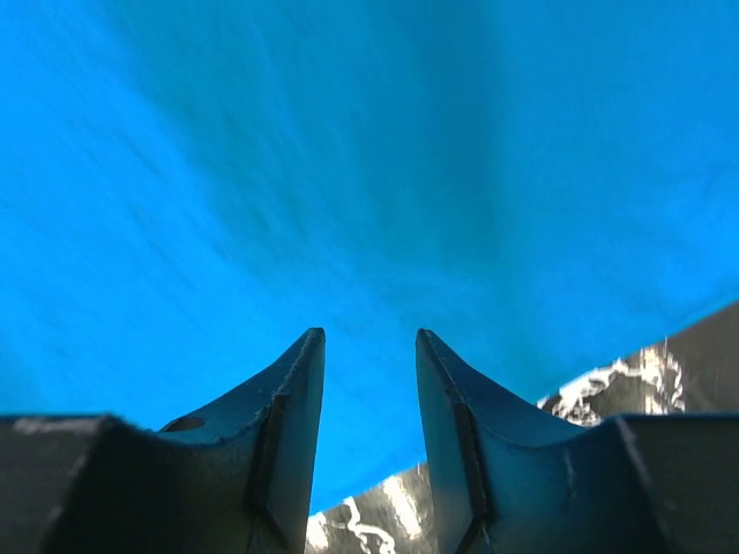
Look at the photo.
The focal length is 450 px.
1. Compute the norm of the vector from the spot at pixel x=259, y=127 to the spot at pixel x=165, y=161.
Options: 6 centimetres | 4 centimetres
4 centimetres
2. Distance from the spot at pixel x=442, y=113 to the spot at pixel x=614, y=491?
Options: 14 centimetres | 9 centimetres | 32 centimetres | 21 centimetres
14 centimetres
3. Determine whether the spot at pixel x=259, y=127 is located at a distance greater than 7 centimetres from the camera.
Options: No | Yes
Yes
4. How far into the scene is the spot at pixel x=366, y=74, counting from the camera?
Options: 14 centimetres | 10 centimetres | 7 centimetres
14 centimetres
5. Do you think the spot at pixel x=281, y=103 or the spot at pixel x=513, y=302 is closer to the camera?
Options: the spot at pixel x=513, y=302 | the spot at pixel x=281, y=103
the spot at pixel x=281, y=103
